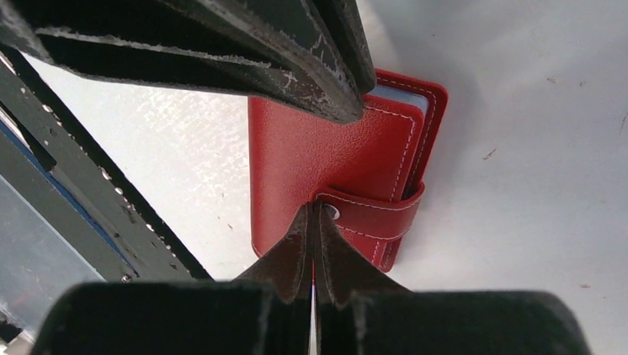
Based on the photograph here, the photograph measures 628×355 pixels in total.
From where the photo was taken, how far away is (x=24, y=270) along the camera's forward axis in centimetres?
41.2

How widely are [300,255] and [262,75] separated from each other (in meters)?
0.047

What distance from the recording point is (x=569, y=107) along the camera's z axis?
119mm

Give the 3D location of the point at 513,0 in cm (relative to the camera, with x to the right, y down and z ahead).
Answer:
(6.1, -5.4, 10.9)

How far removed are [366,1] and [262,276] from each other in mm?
99

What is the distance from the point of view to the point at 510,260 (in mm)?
162

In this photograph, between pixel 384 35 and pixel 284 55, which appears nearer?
pixel 284 55

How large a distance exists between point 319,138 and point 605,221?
0.372 ft

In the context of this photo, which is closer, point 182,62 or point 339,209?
point 182,62

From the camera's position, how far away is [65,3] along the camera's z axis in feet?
0.219

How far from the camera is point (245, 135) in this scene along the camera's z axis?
0.181m

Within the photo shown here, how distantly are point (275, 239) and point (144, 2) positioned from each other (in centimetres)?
12.3

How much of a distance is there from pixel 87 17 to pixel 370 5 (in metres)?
0.090

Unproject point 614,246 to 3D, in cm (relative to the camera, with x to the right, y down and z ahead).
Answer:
(11.8, 2.7, 14.0)

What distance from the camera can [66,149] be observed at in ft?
0.809

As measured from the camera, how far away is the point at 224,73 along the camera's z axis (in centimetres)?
9.8

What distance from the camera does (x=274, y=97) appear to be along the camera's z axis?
0.339 ft

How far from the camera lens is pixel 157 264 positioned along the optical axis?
0.287m

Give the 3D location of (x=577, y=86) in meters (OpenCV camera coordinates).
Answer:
(0.085, -0.030, 0.115)

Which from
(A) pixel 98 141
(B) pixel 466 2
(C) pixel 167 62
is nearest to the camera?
(C) pixel 167 62

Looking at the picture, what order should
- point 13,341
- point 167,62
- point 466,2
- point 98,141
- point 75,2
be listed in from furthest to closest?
point 13,341 > point 98,141 > point 466,2 > point 167,62 > point 75,2

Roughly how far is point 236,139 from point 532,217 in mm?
138

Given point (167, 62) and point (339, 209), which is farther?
point (339, 209)
